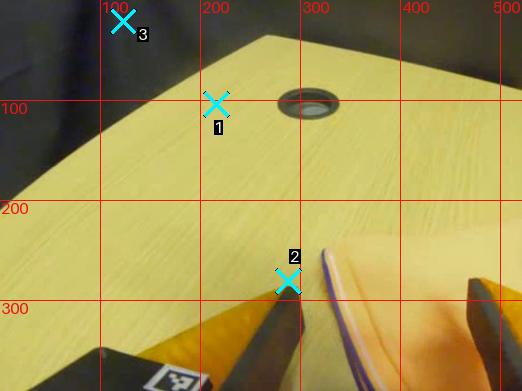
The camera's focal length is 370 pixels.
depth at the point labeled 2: 19.2 cm
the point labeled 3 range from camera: 62.2 cm
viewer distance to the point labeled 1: 32.8 cm
